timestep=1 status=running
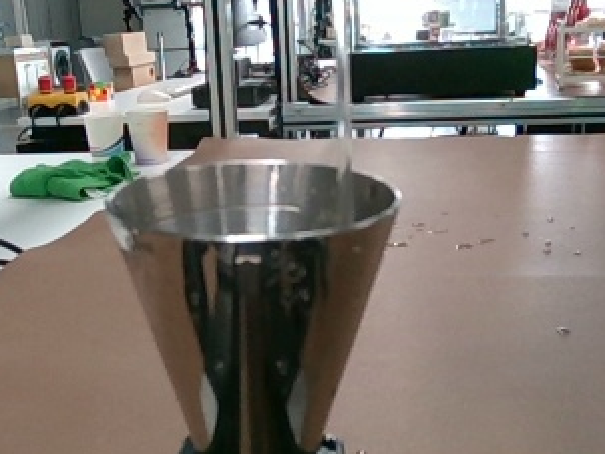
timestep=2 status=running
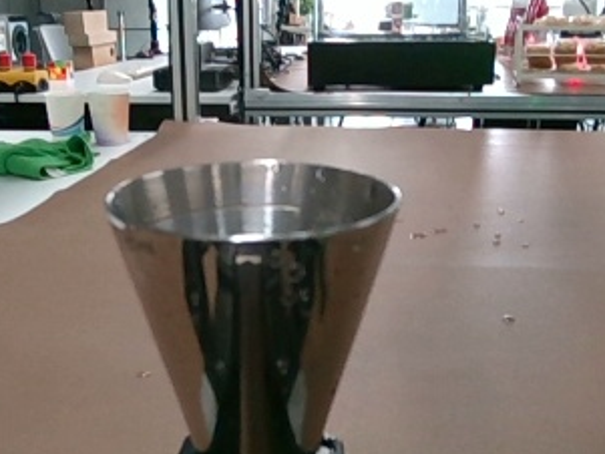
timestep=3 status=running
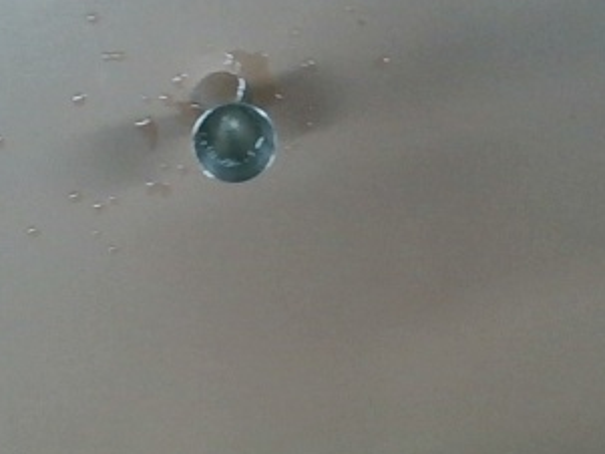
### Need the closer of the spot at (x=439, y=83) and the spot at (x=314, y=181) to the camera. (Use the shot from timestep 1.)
the spot at (x=314, y=181)

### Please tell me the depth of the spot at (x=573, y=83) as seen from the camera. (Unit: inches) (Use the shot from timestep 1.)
85 inches

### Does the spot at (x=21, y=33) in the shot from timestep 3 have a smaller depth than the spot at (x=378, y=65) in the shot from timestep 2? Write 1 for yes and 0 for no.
1

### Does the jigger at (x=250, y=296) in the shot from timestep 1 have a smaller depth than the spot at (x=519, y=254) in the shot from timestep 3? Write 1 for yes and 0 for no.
1

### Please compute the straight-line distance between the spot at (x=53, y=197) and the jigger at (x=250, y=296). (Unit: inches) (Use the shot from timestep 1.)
41 inches

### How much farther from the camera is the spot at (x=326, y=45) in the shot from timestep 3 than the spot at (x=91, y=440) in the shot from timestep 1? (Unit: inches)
5 inches

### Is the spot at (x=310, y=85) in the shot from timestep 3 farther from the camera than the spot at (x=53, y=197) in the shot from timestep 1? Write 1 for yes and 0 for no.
0

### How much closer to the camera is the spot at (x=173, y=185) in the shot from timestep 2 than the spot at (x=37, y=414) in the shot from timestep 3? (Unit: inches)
19 inches

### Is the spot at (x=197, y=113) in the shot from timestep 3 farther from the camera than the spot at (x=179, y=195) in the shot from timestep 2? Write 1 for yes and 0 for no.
1

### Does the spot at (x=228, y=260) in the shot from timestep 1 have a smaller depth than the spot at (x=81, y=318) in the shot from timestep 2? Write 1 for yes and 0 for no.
1

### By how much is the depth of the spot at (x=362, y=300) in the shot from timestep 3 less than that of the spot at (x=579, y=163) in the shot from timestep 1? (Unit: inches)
18 inches

